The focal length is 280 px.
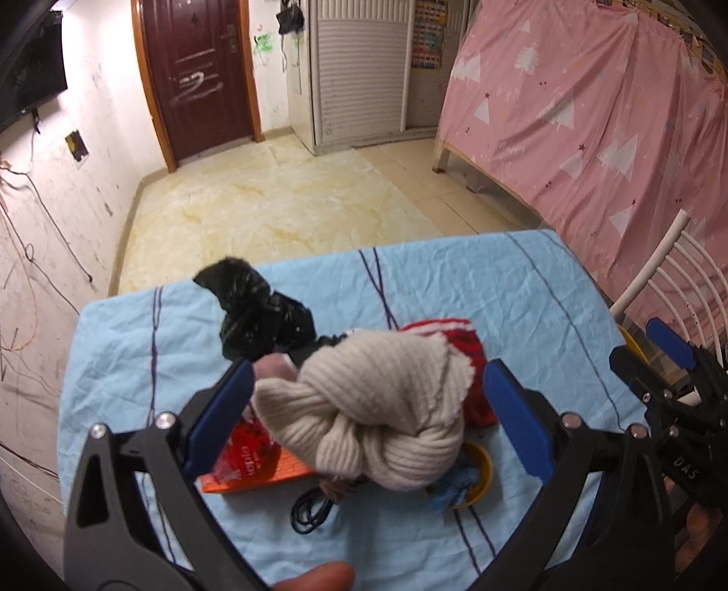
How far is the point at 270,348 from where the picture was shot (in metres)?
0.15

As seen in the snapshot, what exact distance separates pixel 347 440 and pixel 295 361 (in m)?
0.06

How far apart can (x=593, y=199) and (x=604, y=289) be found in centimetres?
41.4

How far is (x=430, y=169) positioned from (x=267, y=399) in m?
1.99

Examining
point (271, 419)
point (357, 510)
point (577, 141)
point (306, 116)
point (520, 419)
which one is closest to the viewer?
point (520, 419)

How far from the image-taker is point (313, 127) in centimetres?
172.5

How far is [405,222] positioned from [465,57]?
1.10 metres

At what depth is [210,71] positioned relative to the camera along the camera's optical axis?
1.43m

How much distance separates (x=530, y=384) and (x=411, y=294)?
12.2cm

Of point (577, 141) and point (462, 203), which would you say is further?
point (462, 203)

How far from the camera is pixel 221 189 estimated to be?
1638 mm

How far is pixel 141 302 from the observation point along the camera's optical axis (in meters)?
0.21

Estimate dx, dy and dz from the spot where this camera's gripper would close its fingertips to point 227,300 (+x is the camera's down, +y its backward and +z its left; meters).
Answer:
(-0.027, -0.019, 0.082)

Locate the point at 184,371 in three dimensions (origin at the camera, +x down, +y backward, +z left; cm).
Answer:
(6.4, -17.4, 14.0)

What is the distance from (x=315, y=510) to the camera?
0.415ft

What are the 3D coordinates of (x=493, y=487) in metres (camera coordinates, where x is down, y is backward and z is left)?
(0.130, -0.135, -0.082)

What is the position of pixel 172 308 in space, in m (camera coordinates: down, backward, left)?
(0.018, -0.207, 0.175)

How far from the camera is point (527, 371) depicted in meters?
0.19

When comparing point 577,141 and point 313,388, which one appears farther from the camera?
point 577,141

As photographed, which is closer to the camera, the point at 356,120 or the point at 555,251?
the point at 555,251

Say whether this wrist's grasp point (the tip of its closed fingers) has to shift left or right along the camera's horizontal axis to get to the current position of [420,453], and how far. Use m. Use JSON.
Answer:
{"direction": "right", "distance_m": 0.023}

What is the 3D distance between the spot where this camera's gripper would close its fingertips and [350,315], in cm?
8.6

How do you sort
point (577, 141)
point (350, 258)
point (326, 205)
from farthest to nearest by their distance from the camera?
1. point (326, 205)
2. point (577, 141)
3. point (350, 258)

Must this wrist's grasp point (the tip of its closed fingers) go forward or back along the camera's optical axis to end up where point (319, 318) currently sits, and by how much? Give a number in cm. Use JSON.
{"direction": "forward", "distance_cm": 8.0}

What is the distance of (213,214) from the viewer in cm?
146.8

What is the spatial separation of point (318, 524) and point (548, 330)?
23.0cm

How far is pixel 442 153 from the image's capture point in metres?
1.67
